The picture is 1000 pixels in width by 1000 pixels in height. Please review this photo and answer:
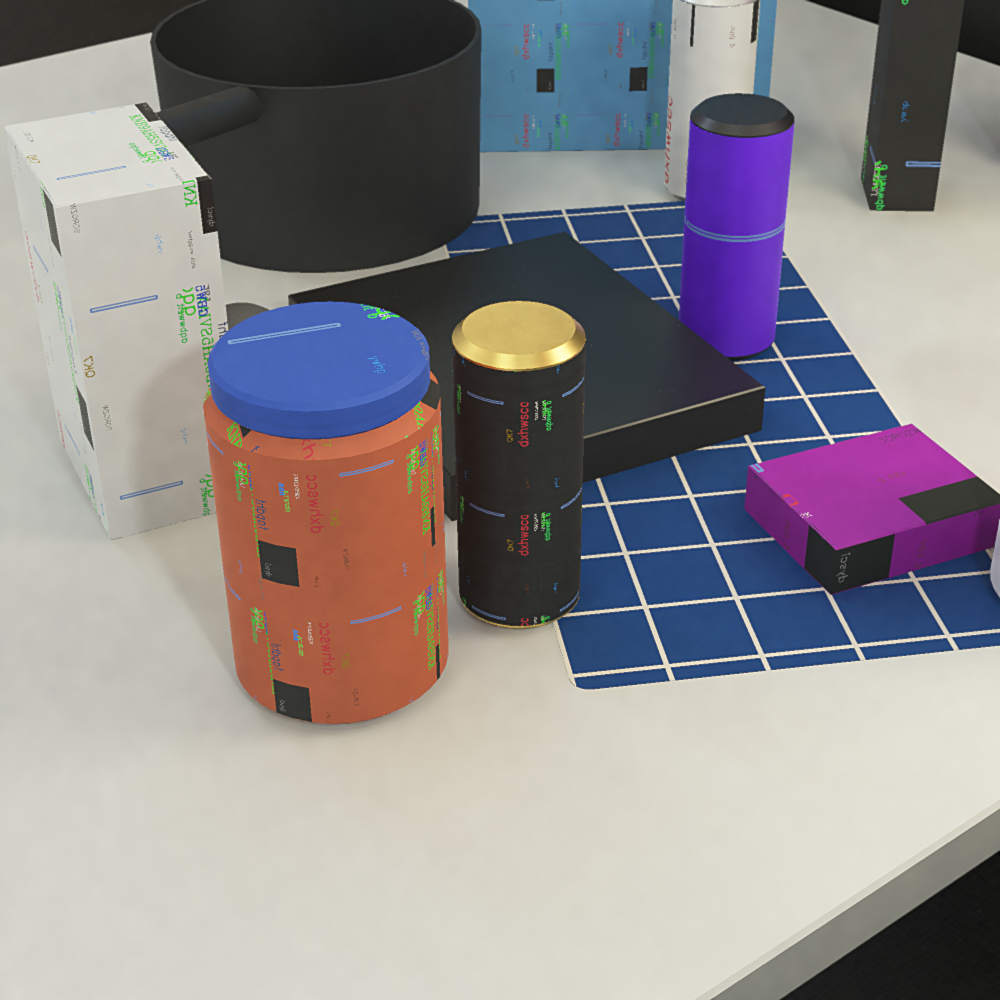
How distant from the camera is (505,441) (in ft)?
2.200

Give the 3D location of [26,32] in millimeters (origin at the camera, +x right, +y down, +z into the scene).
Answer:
(-1060, -1046, 3800)

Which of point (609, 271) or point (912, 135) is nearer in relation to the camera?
point (609, 271)

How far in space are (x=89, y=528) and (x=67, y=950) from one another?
0.258 metres

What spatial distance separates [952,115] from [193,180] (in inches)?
27.25

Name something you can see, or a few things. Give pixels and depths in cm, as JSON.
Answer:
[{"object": "box", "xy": [124, 305], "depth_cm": 72.8}, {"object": "jar", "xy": [330, 509], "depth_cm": 61.4}]

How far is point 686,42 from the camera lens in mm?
1036

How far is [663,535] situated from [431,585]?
160 millimetres

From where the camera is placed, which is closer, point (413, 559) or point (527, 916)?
point (527, 916)

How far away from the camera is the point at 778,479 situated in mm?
776

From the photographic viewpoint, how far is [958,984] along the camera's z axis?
5.096 feet

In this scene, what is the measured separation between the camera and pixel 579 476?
0.699 meters

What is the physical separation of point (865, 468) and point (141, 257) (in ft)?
1.111

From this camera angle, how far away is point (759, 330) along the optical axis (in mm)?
911

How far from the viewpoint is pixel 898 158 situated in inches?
41.78

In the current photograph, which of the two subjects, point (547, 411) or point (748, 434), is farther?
point (748, 434)

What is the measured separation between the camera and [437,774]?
65.4cm

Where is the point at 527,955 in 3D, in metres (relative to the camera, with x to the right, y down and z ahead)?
(0.009, 0.155, 0.579)
